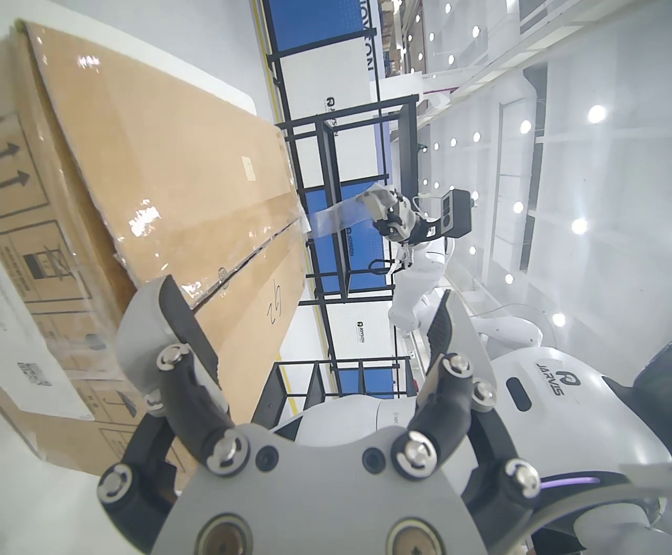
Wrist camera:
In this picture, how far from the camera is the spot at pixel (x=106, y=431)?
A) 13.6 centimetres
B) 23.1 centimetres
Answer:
A)
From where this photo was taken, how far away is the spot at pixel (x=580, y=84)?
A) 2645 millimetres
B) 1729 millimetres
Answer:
A)
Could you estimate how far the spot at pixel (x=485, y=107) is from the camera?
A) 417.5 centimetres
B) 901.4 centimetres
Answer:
A)
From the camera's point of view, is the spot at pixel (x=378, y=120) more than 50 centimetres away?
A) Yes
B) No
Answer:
A)
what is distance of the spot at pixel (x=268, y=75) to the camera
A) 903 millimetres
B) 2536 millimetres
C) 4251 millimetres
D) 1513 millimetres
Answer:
B)
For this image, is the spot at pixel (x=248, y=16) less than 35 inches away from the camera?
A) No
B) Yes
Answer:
A)
